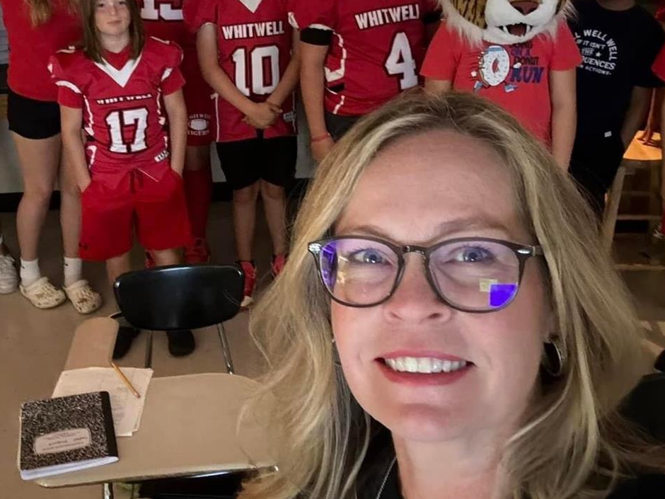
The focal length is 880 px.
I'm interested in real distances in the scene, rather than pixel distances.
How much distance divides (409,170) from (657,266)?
8.67 ft

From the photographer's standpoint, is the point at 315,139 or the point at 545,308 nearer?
the point at 545,308

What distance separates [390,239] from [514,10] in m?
1.57

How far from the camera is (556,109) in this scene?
2642 millimetres

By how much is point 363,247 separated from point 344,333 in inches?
4.1

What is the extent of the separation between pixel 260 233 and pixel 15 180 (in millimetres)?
1313

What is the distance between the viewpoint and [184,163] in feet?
10.7

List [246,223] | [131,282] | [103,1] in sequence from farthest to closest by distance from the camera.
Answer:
[246,223] > [103,1] > [131,282]

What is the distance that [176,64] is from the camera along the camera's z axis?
2901 mm

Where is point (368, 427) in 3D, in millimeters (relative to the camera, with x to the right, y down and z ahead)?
(45, 239, 1222)

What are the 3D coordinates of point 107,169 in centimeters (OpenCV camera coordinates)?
(-76, -27, 289)

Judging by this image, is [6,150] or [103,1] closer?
[103,1]

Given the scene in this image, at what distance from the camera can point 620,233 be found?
12.9 feet

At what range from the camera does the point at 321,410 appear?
1.21 m

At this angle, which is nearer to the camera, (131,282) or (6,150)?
(131,282)

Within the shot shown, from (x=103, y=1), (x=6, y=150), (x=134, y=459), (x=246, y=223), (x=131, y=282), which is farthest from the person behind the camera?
(x=6, y=150)

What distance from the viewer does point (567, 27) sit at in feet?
8.54

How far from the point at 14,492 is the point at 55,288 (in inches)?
45.7

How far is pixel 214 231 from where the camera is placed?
4.06 m

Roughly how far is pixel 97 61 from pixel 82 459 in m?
1.51

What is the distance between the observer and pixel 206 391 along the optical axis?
197 cm

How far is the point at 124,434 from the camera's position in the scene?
1.82m

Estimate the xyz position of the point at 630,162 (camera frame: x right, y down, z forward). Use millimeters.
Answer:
(1056, -317, 3248)
